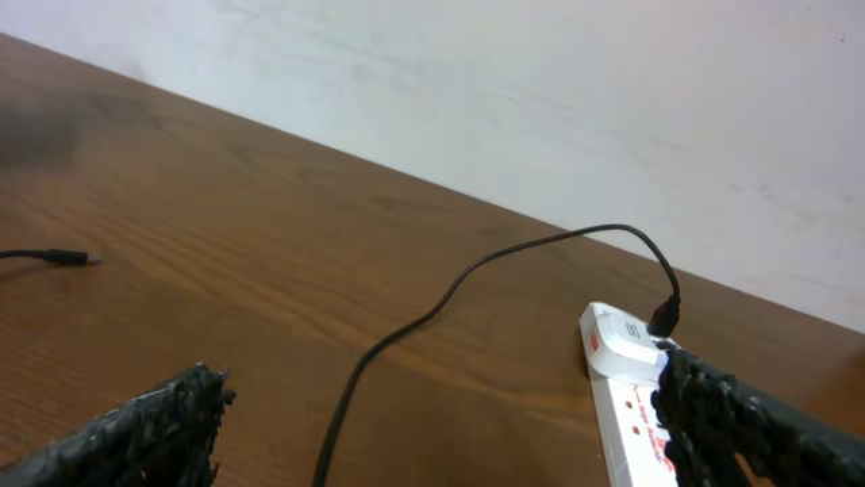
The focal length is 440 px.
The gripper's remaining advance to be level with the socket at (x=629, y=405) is 6 in.
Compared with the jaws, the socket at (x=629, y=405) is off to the right.
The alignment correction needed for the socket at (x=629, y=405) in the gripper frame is 6 in to the right and 6 in down.
